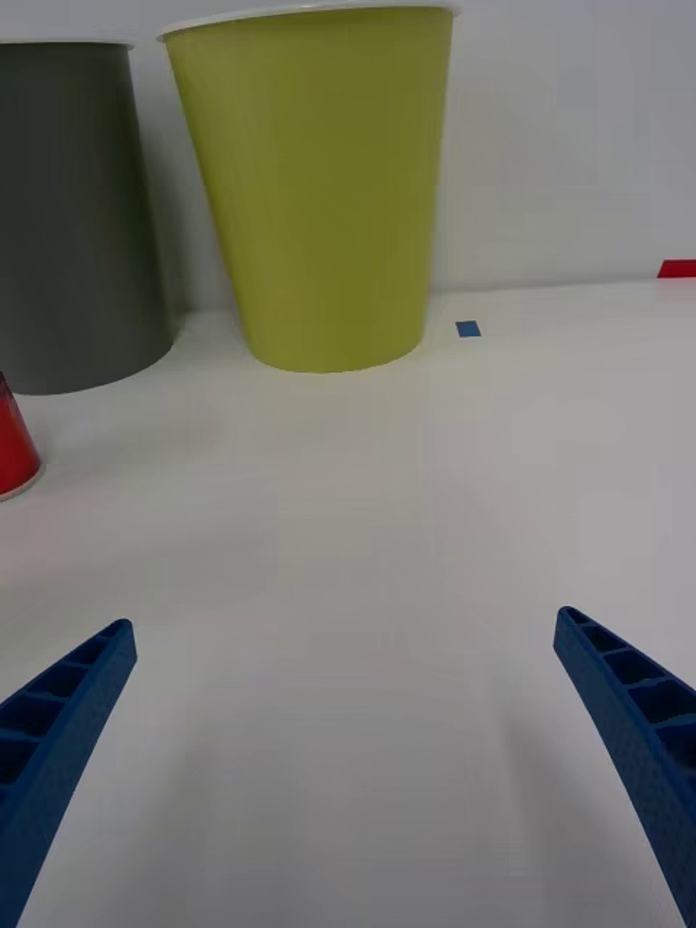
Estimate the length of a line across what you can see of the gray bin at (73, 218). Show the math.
True span ~ 23.8 cm
Opposite edges: (89, 41), (89, 387)
Span in pixels = 387 - 41 = 346 px
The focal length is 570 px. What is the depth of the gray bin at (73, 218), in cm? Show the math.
Depth = focal length * true span / span in pixels = 570 * 23.8 / 346 = 39.2 cm
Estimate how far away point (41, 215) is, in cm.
38.9
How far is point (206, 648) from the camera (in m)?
0.241
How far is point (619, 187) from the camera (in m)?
0.551
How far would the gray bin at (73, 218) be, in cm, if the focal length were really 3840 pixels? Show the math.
Depth = focal length * true span / span in pixels = 3840 * 23.8 / 346 = 264.1 cm
